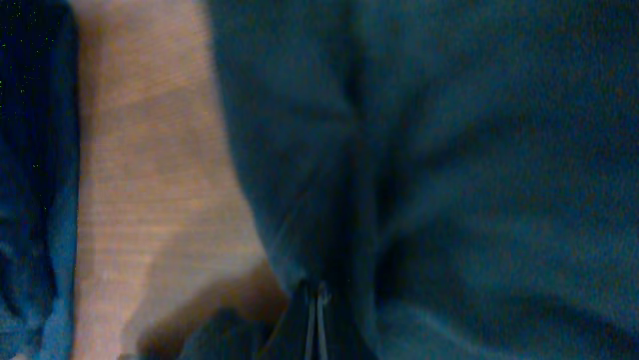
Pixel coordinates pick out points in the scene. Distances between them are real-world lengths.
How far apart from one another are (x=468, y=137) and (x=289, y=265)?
0.089 metres

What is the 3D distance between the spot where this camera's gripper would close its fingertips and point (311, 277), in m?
0.043

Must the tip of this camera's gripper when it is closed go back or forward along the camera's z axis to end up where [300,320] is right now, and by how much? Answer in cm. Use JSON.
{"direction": "back", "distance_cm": 2.7}

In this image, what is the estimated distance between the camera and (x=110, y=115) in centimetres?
18.5

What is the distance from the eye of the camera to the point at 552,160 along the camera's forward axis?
10.3 cm

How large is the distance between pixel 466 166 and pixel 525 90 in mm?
30

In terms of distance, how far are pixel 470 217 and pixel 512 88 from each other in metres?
0.045

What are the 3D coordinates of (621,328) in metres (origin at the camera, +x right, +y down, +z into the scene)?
(0.093, 0.046, 0.099)

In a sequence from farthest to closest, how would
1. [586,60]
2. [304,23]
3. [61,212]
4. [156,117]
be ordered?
1. [61,212]
2. [156,117]
3. [304,23]
4. [586,60]

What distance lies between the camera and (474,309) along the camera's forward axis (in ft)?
0.380

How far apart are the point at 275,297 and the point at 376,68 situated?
0.109 m

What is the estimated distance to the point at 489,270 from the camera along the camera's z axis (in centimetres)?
11.3

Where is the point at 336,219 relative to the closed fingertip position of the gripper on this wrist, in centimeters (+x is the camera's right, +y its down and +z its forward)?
(0.8, -1.8, 3.7)

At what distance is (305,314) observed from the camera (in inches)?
2.81

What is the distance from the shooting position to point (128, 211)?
0.188 meters

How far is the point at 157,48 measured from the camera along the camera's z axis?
0.164 metres

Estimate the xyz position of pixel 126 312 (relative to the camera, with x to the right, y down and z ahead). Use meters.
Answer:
(-0.121, 0.082, 0.199)

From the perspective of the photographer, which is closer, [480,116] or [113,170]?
[480,116]

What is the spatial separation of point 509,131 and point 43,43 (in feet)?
0.765

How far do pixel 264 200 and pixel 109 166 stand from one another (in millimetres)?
110

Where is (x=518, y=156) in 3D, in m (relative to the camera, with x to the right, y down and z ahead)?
(0.066, -0.008, 0.107)

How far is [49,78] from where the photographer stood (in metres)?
0.182

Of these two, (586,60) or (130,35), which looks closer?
(586,60)

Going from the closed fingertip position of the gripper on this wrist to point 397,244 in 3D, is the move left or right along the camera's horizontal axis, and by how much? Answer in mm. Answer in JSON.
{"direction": "right", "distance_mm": 31}

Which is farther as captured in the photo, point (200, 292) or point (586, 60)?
point (200, 292)

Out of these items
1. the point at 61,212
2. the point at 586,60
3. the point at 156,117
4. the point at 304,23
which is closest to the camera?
the point at 586,60

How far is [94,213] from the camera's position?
0.202 metres
